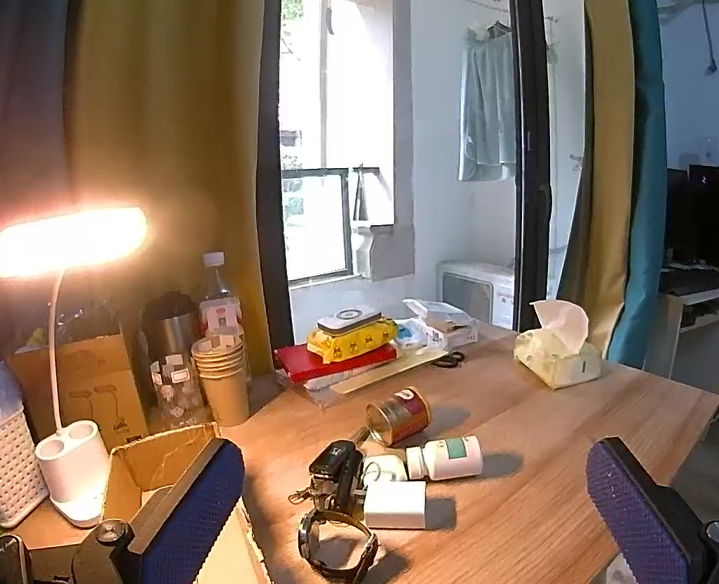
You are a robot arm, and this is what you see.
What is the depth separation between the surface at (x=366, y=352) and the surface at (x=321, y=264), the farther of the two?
1.993 meters
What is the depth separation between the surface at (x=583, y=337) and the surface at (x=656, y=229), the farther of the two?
0.409 meters
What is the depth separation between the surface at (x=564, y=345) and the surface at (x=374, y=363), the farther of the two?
0.099 meters
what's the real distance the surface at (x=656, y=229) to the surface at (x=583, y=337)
0.677 meters
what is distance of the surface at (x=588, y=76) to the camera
1.079 meters
